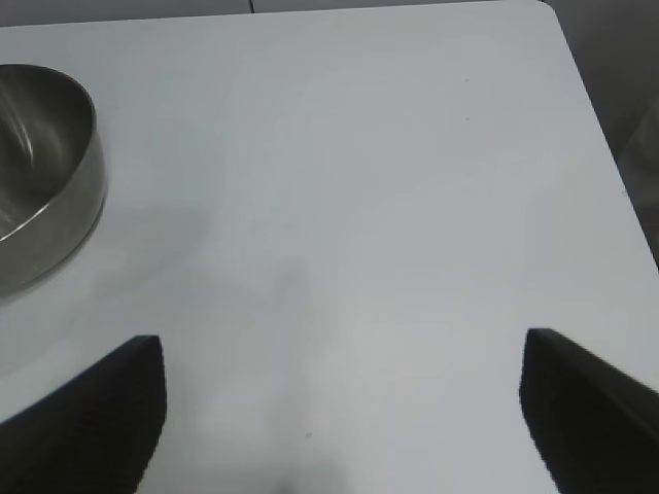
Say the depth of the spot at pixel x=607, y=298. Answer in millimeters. about 361 mm
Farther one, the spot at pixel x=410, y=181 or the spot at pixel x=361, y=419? the spot at pixel x=410, y=181
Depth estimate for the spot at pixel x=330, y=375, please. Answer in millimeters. about 333 mm
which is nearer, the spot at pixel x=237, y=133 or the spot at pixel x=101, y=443 the spot at pixel x=101, y=443
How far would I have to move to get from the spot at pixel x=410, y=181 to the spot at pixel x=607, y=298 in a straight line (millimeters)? about 168 mm
